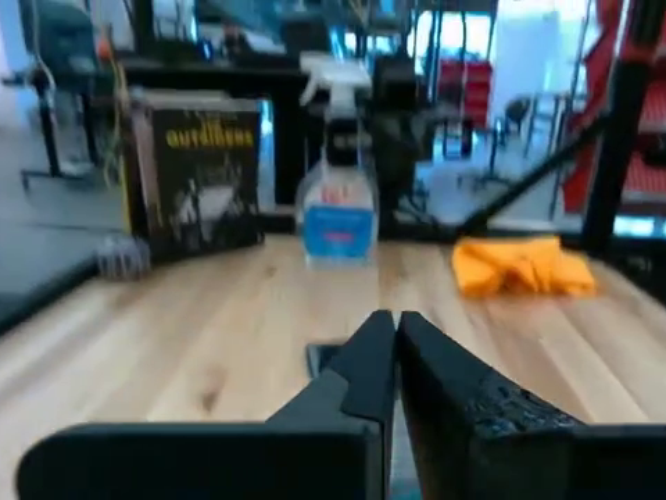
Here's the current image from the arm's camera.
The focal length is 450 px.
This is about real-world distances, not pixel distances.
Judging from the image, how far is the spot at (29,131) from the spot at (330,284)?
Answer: approx 194.9 in
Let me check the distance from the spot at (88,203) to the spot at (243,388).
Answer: Somewhere around 142.6 in.
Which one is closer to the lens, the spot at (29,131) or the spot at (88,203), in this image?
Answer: That's the spot at (88,203).
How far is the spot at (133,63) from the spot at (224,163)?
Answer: Around 23.4 in, point to point.
